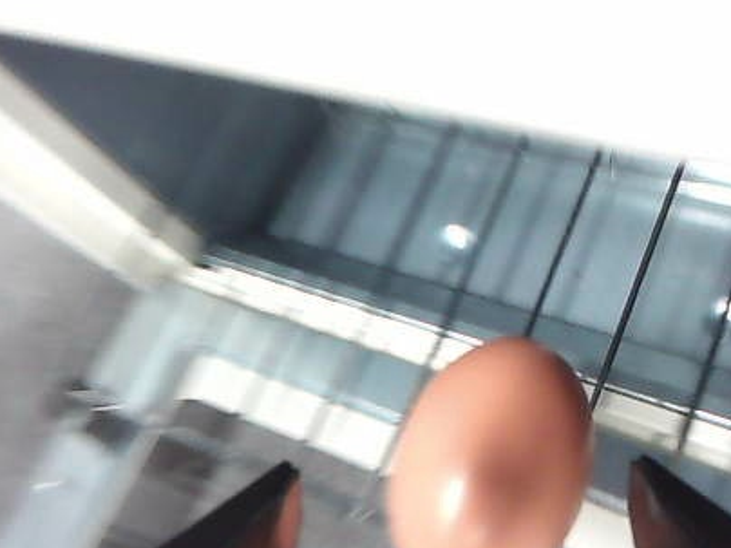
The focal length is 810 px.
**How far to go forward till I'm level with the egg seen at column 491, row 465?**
4.6 cm

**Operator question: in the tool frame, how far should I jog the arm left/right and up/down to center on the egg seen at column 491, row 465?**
0.5 cm to the right, then 2.7 cm down

